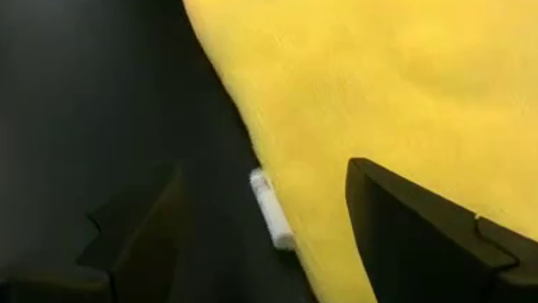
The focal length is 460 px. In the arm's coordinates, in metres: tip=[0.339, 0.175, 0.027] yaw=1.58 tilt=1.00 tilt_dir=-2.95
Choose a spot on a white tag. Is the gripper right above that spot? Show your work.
White tag: pixel (270, 205)
Going straight down, the gripper lands at: (284, 220)
Error right in the image ≈ -0.004 m
Error up in the image ≈ 0.005 m
Image right, in the arm's axes = (cos(yaw), sin(yaw)) = (cos(1.58), sin(1.58)) = (-0.009, 1.000)
Image up, in the arm's axes = (-sin(yaw), cos(yaw)) = (-1.000, -0.009)
Move = error right * image right + error up * image up = -0.004 * (-0.009, 1.000) + 0.005 * (-1.000, -0.009) = (-0.005, -0.004) m
Target = tip + move = (0.339, 0.175) + (-0.005, -0.004) = (0.334, 0.171) m
Distance to move = sqrt((-0.005)^2 + (-0.004)^2) = 0.006 m
Lined up (within 0.02 m)? 0.006 < 0.02, so yes
